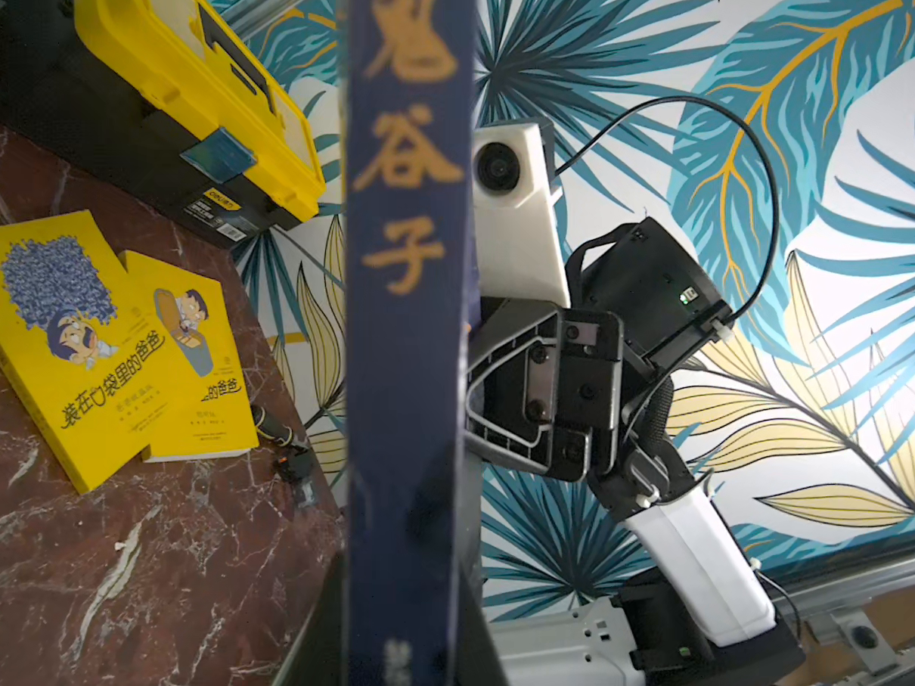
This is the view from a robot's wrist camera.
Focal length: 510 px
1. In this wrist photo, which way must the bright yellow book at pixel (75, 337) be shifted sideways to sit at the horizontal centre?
right
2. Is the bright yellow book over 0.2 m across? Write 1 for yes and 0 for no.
0
